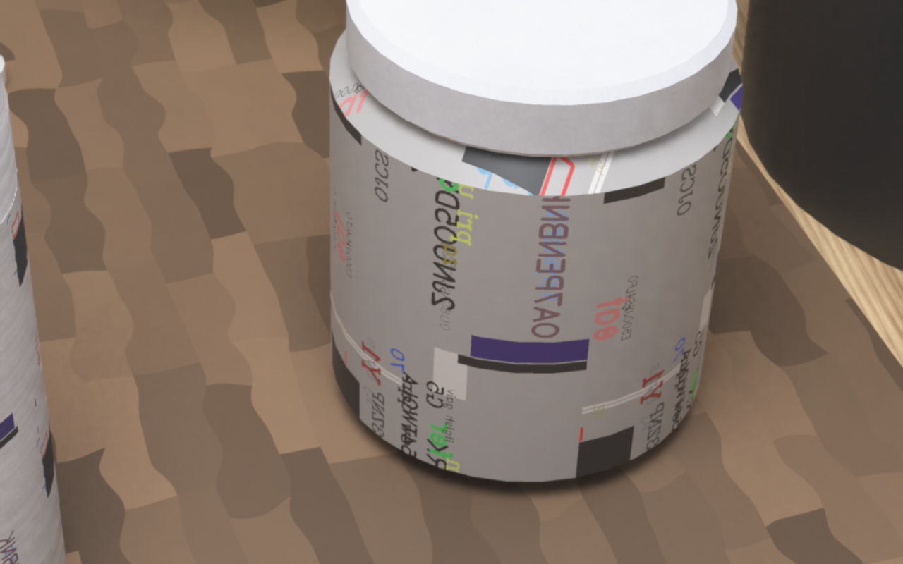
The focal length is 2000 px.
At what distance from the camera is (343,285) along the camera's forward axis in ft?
1.369

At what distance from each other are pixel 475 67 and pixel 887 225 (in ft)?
0.512

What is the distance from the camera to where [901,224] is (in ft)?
1.577

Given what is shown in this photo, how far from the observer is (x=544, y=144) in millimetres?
368

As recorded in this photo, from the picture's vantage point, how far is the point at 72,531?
1.348 ft

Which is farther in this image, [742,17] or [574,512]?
[742,17]

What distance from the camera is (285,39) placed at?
0.559m

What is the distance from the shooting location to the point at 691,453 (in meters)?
0.435

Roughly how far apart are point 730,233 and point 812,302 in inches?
1.23

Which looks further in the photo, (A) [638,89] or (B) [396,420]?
(B) [396,420]

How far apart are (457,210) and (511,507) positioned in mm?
76

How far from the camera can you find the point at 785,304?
1.561 feet

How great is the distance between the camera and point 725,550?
0.413 metres

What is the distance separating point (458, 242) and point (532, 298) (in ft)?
0.061

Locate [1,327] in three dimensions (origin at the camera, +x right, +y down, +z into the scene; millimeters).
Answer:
(-77, 8, 344)

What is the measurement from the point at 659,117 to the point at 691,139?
13 millimetres

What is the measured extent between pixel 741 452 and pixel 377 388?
0.082 m

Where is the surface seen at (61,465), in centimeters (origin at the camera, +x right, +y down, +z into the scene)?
(-8.3, 3.9, 42.6)

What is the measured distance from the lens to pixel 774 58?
0.501 metres

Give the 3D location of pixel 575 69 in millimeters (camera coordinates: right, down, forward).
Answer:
(23, -39, 368)

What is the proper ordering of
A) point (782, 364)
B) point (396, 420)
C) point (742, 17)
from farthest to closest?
point (742, 17), point (782, 364), point (396, 420)

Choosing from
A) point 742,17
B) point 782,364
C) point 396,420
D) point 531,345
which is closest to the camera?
point 531,345
